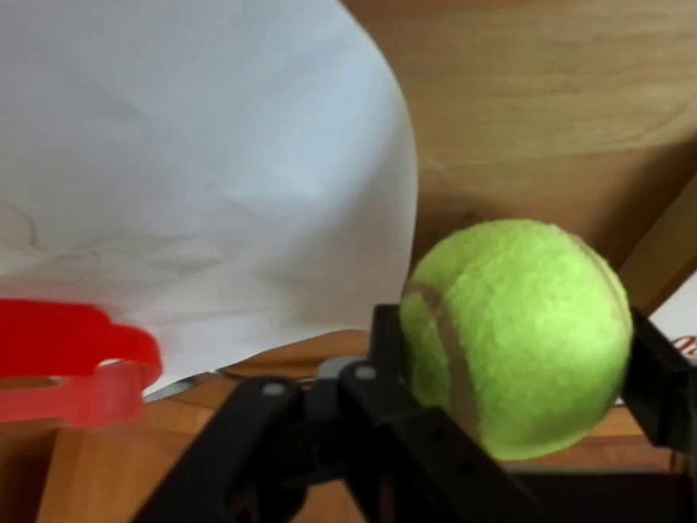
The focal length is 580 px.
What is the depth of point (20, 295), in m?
0.205
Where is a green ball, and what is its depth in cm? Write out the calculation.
Position in the image: (516, 325)
Edges: (420, 261), (612, 404)
Apparent size = √((612 - 420)² + (404 - 261)²) = 239 px
True size ≈ 5.8 cm
Distance from the camera = focal length × true size / apparent size = 580 × 5.8 / 239 = 14.1 cm
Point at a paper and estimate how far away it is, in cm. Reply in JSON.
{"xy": [153, 167], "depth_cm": 14.5}
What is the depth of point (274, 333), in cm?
23.5
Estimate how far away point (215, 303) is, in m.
0.213
